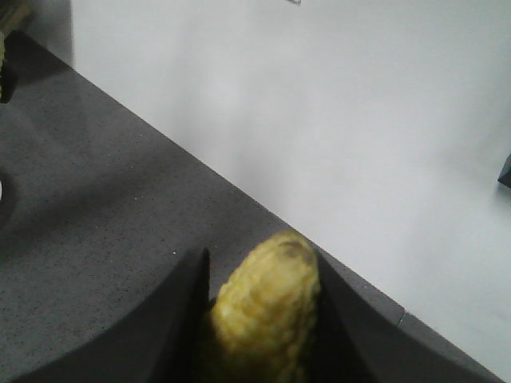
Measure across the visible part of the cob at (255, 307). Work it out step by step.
Actual size ≈ 2.3 cm
Edge pixels: (215, 302), (316, 316)
Apparent size = √((316 − 215)² + (316 − 302)²) = 102 px
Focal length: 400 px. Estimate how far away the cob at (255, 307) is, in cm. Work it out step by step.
Distance from the camera = focal length × actual size / apparent size = 400 × 2.3 / 102 = 9.0 cm
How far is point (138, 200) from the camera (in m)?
0.68
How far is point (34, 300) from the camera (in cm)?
52.3
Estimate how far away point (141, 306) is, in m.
0.08
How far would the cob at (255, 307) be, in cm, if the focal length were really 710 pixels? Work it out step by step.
Distance from the camera = focal length × actual size / apparent size = 710 × 2.3 / 102 = 16.0 cm
